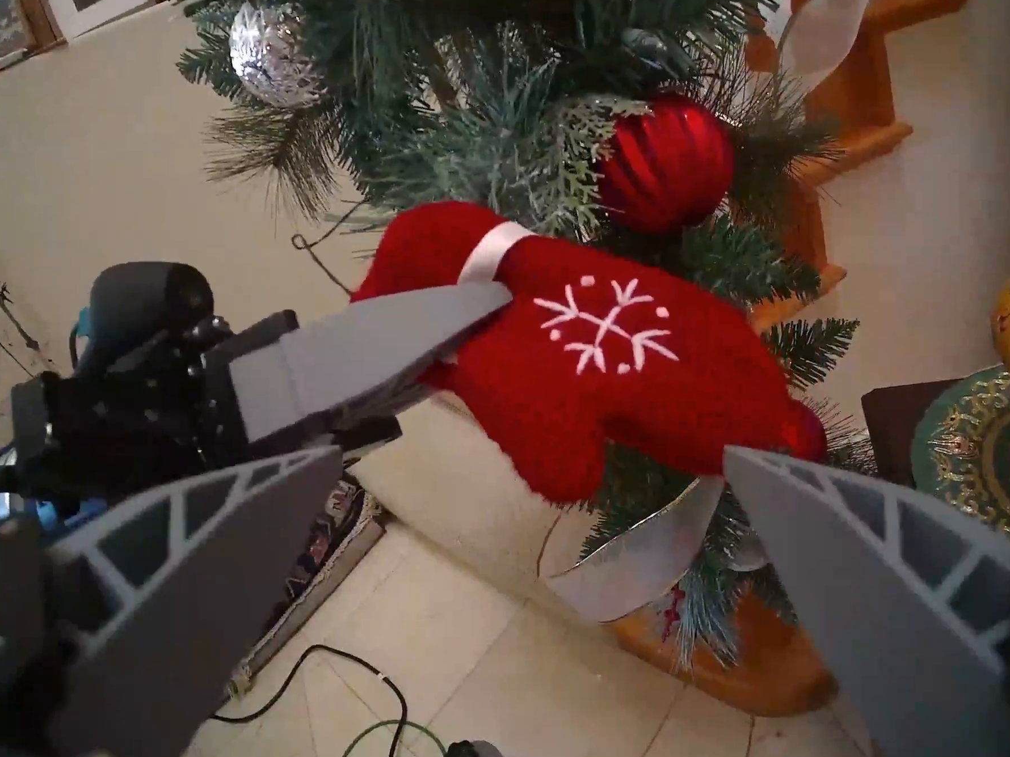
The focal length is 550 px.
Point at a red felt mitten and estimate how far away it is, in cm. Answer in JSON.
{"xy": [605, 349], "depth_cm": 11.4}
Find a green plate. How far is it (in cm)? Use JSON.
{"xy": [968, 431], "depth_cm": 40.2}
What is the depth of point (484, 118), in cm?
25.2
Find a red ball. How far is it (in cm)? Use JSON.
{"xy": [665, 173], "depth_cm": 27.1}
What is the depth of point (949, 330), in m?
0.992
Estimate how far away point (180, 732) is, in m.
0.061
